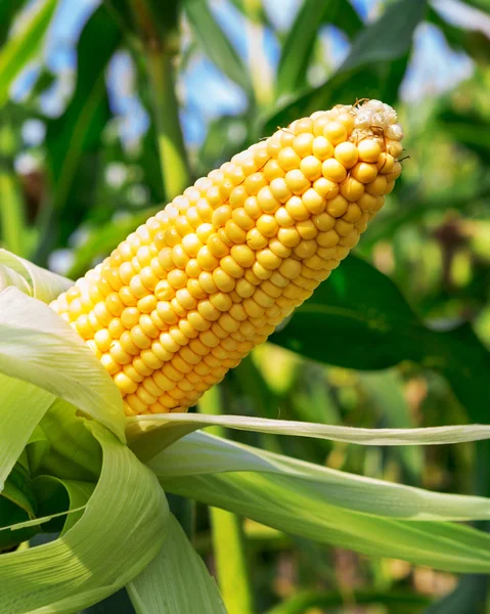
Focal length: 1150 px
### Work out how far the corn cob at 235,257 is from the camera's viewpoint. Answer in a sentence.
The depth is 0.431m.

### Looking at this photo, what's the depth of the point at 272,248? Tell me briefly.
Close to 0.424m.

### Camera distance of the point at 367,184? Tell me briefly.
0.411m.

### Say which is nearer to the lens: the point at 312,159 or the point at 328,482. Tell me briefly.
Looks like the point at 312,159.

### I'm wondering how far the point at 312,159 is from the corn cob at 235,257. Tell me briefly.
Around 0.048m, point to point.

